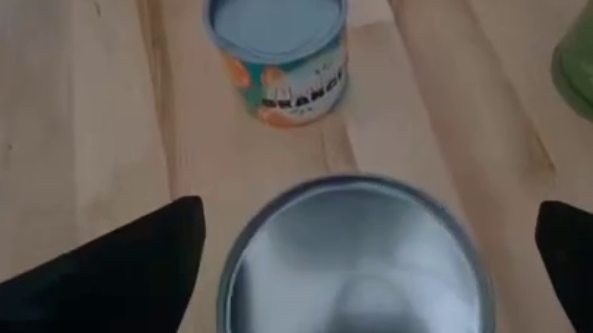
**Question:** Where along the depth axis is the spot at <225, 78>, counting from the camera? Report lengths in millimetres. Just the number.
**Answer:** 264

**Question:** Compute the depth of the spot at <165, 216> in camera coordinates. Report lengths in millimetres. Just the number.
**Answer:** 95

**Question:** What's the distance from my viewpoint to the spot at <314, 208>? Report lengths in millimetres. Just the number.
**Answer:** 129

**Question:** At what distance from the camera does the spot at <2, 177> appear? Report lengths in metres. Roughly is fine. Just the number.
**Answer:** 0.26

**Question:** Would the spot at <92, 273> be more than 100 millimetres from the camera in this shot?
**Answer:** No

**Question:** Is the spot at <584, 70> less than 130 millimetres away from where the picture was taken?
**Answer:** No

